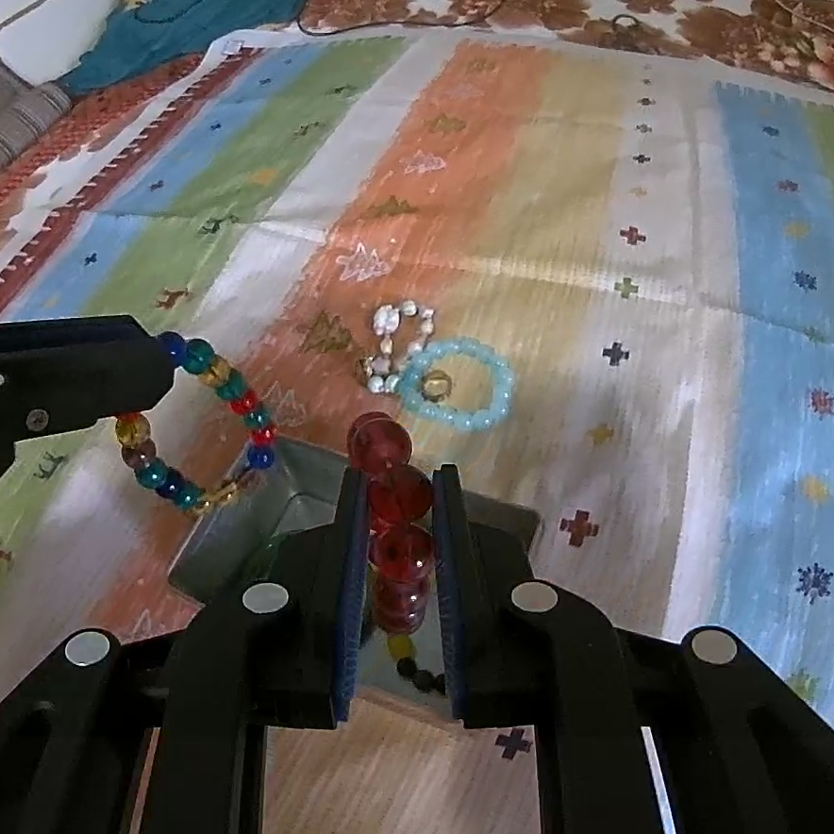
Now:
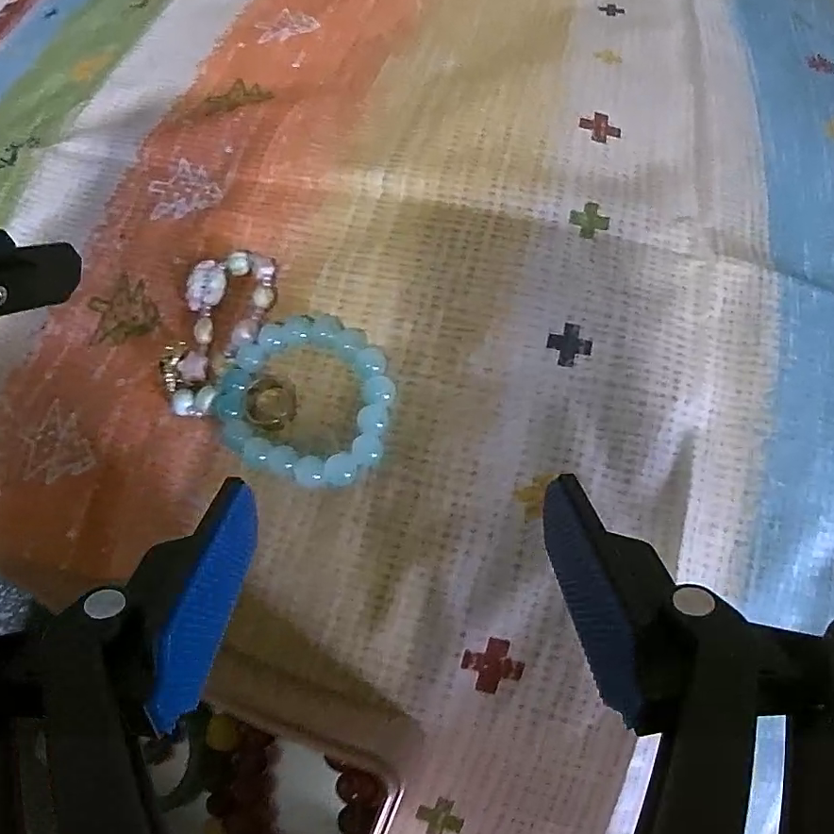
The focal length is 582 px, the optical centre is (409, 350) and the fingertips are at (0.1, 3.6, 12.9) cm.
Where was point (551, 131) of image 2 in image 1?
[601, 239]
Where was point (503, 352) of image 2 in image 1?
[576, 360]
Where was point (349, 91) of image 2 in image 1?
[471, 212]
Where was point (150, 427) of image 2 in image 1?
[350, 399]
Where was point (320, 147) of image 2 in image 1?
[455, 245]
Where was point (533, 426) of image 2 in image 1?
[596, 399]
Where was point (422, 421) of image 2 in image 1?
[530, 397]
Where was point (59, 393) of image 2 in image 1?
[277, 378]
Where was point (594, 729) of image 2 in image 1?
[647, 563]
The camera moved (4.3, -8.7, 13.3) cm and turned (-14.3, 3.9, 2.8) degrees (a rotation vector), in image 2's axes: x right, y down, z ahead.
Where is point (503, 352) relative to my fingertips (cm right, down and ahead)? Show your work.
In image 1: (576, 360)
Lens distortion: small
Corrected for the turn = (576, 360) rotated by (14.3, -3.9, -2.8) degrees = (535, 206)
Shift in y = 206 - 352 = -146 px
Pixels from centre = 206 - 350 = -144 px
Depth = (focal length · move down - pixels from centre · move ahead) / shift = (582 · (-8.7) - (-144) · 13.3) / (-146) = (-5063.4 - (-1915.2)) / (-146) = -3148.2 / (-146) = 21.6 cm
Right of the camera = (x - centre x) · depth / focal length = (503 - 409) · 21.6 / 582 = 3.5 cm
Down from the camera = (y - centre y) · depth / focal length = (352 - 350) · 21.6 / 582 = 0.1 cm
From the fingertips = (right, down, depth) - fingertips = (3.5, 0.1, 21.6) - (0.1, 3.6, 12.9) = (3.4, -3.5, 8.7) cm
Between the fingers? no
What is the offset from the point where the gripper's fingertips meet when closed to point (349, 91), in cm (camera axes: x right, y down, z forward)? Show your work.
In image 1: (471, 212)
Lens distortion: too large to triangulate
Depth by eye ≈ 27.7 cm
Right of the camera ≈ -3.1 cm
Down from the camera ≈ -13.3 cm
From the fingertips = (right, down, depth) - fingertips = (-3.1, -13.3, 27.7) - (0.1, 3.6, 12.9) = (-3.2, -16.9, 14.8) cm
Between the fingers? no
